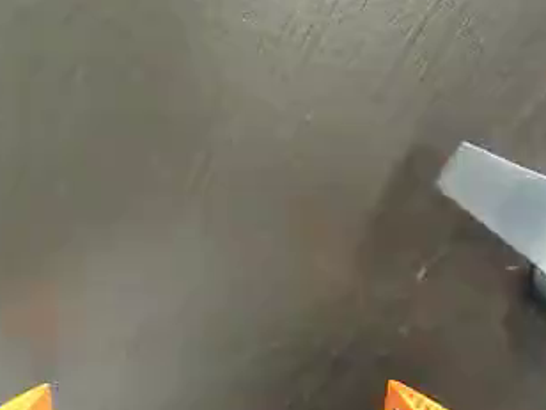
Find the distance between the surface at [477, 107] and the camera. Roughly is fine. Answer: 16cm.
Camera distance of the surface at [245, 247]? Roughly is fine. Answer: 16cm.
Estimate depth: the surface at [440, 103]. Roughly is fine. Answer: 15cm.
Which is more close to camera, the surface at [321, 4] or the surface at [197, 398]? Answer: The surface at [321, 4].
Quick one: depth of the surface at [302, 254]? Roughly is fine. Answer: 16cm.
Tell me the distance from the viewpoint to the surface at [192, 228]. Roughly is fine. Answer: 15cm.
What is the direct line distance between the surface at [477, 107] and the surface at [197, 398]? Roughly is fine. Answer: 16cm.
